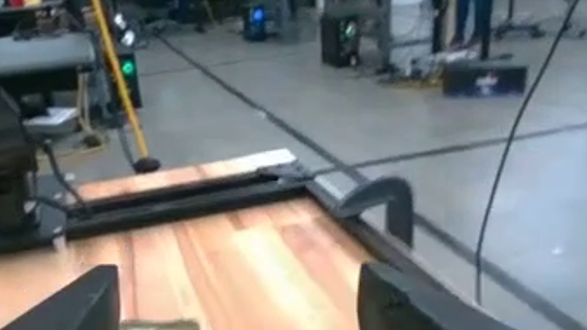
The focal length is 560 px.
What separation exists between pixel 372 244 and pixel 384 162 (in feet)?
8.674

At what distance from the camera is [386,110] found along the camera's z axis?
4112 millimetres

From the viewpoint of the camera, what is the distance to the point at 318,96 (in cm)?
457.4

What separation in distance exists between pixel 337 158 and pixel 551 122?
135.3 centimetres

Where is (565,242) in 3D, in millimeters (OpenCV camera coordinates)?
(1013, 299, 2340)

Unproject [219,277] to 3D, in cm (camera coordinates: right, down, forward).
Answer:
(-7.5, 11.2, 55.4)

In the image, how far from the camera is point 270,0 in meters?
6.658

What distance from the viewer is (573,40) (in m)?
5.752

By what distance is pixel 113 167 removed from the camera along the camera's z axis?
3219 mm

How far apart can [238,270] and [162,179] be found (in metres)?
0.280

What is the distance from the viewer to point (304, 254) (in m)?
0.597

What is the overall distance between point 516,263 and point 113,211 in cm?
187.2

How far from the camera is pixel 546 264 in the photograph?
2195 millimetres

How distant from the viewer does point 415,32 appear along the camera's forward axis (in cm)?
529.4

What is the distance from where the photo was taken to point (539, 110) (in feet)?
12.809

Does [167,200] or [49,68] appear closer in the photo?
[167,200]

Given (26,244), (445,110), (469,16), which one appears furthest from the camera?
(469,16)

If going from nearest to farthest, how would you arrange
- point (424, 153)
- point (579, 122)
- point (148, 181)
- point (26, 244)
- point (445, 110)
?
point (26, 244) < point (148, 181) < point (424, 153) < point (579, 122) < point (445, 110)

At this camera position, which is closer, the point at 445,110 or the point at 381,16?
the point at 445,110

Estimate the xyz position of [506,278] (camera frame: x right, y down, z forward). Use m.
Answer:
(0.729, 0.403, 2.115)

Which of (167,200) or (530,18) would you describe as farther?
(530,18)

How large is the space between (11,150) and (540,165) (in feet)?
9.575

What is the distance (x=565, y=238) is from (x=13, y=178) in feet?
7.360
